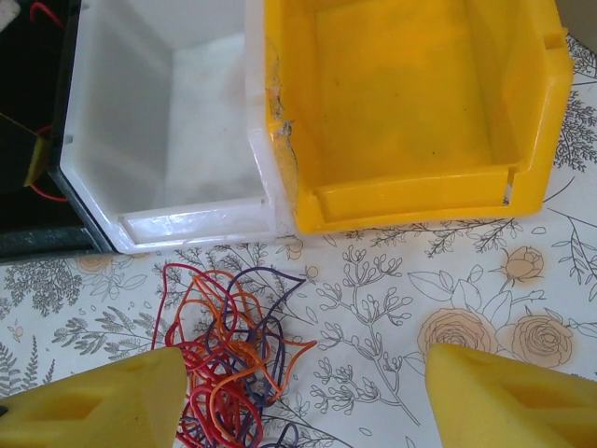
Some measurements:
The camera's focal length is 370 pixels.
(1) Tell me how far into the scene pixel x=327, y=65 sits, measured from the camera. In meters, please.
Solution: Around 0.250 m.
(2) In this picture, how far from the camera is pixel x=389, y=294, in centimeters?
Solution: Depth: 21.0 cm.
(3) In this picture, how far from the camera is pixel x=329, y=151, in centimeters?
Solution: Estimated at 23.5 cm.
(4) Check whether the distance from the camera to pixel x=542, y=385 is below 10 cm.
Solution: yes
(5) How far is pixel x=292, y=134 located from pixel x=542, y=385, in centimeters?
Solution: Around 14.1 cm.
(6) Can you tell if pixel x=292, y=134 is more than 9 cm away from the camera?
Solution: yes
